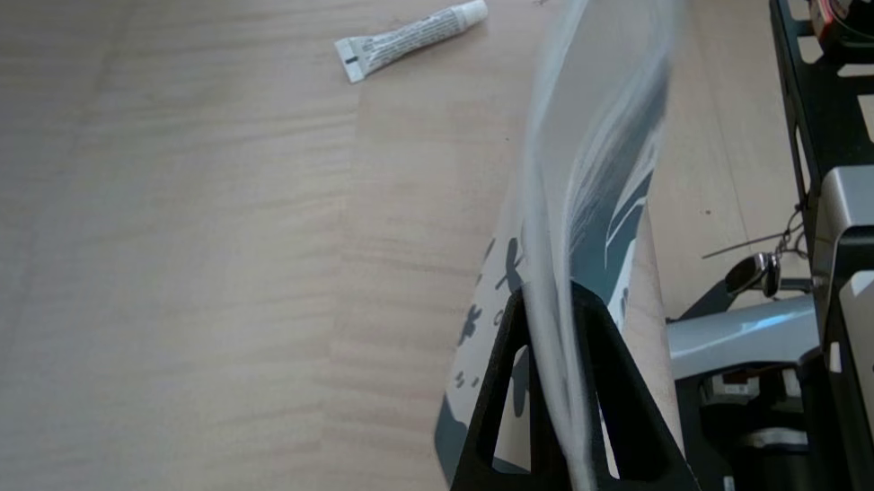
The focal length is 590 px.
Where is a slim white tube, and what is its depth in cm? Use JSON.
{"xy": [368, 51], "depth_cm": 27.2}
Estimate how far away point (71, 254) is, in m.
0.243
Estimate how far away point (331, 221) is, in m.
0.245
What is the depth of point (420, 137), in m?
0.262
